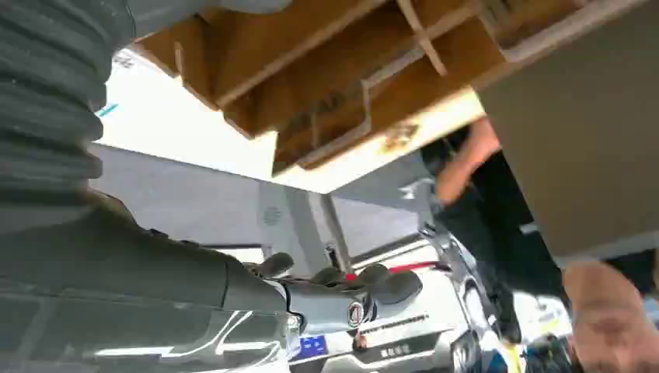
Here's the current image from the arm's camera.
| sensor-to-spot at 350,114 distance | 0.164 metres |
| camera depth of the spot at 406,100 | 0.184 metres |
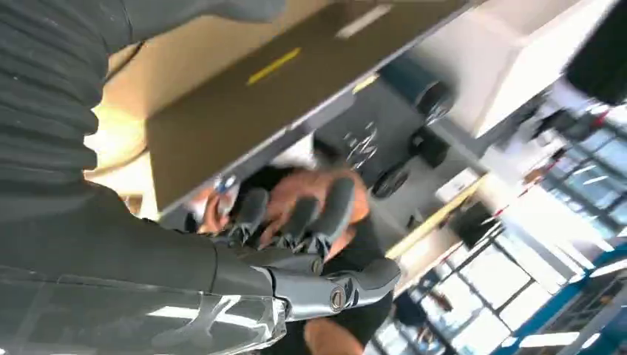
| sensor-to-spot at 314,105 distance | 0.313 metres |
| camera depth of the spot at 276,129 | 0.309 metres |
